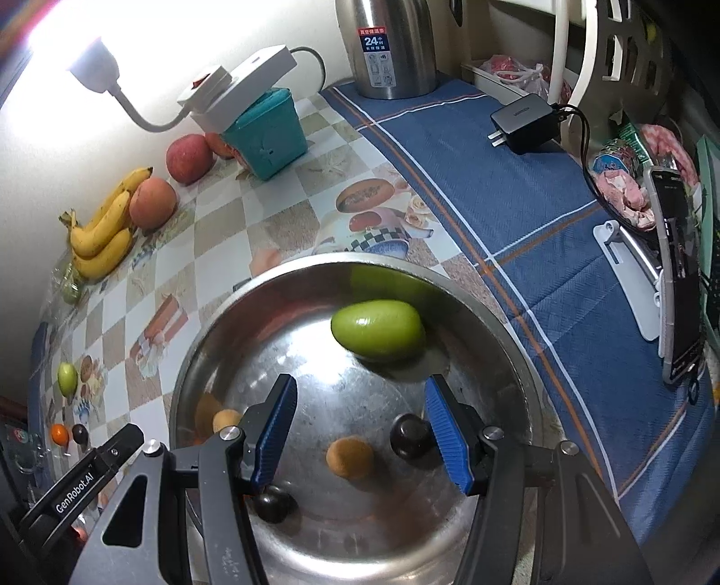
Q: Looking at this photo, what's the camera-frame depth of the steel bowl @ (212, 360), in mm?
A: 180mm
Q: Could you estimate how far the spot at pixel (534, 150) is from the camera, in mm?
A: 222mm
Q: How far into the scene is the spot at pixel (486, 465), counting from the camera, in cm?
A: 6.6cm
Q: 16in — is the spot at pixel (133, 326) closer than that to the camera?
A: Yes
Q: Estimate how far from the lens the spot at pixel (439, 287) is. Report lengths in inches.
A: 6.0in
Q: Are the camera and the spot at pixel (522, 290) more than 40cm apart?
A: No
